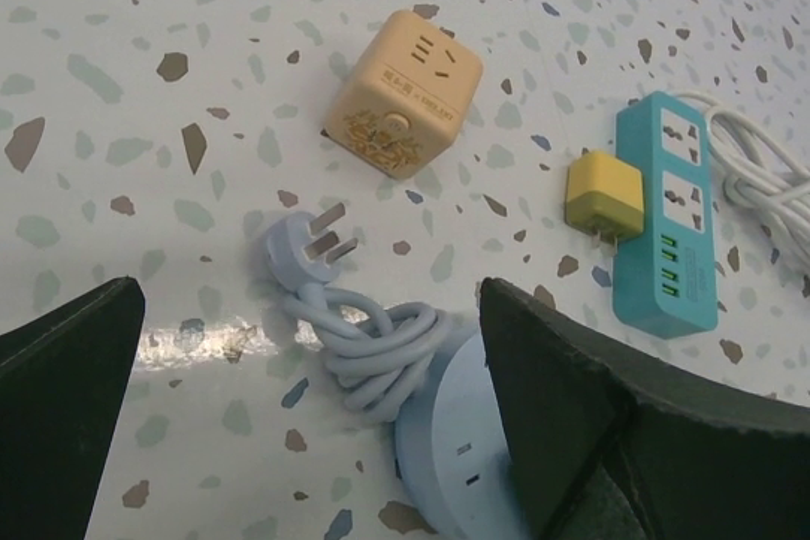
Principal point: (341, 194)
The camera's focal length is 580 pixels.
where's the plug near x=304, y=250 relative to the fingertips? xyz in cm, axes x right, y down, z forward -> (-0.8, 0.0, 11.0)
Describe the tan-orange cube socket's position with the gripper's fingertips as the reference point: three values x, y, z in cm, camera axes x right, y down, z forward. -> (3.5, -6.3, 12.5)
